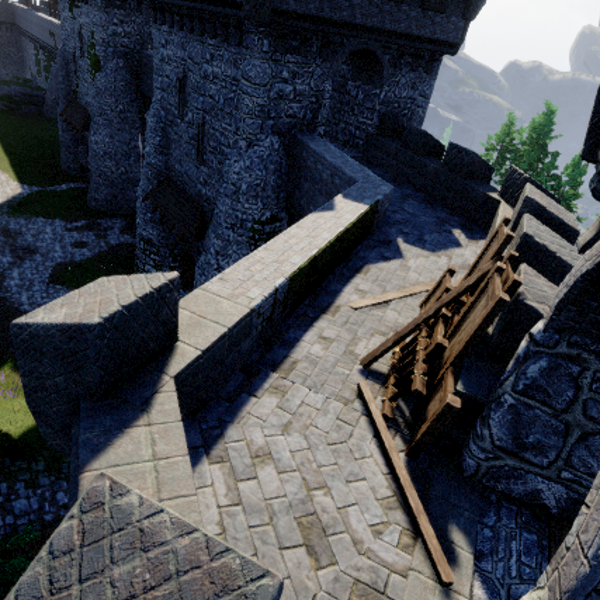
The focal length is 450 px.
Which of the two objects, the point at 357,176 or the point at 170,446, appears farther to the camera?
the point at 357,176

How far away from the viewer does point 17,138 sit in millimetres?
44882

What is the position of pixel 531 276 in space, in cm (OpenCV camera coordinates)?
(338, -33, 676)

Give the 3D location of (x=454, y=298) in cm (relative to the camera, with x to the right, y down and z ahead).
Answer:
(259, -1, 772)

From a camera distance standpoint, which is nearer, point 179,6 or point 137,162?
point 179,6

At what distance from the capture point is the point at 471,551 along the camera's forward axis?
4.98m

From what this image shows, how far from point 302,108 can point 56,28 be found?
44181 mm

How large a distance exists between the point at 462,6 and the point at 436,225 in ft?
36.7

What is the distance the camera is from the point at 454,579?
457 cm

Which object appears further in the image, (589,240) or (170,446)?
(589,240)

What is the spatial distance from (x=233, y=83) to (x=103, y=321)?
603 inches

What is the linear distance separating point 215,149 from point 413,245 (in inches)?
412

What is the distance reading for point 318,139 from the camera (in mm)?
17698

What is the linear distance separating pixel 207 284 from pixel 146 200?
762 inches

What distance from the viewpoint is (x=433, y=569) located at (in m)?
4.72

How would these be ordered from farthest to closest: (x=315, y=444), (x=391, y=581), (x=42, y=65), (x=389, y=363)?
(x=42, y=65) → (x=389, y=363) → (x=315, y=444) → (x=391, y=581)

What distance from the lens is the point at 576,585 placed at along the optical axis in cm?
210

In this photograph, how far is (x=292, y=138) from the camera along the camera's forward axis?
60.0 ft

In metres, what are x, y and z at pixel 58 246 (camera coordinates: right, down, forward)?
(-15.53, -3.38, 28.35)

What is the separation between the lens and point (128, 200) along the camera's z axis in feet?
113

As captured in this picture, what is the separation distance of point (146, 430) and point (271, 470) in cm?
181

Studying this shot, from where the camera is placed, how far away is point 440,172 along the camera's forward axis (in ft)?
54.3

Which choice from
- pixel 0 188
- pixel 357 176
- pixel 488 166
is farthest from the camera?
pixel 0 188
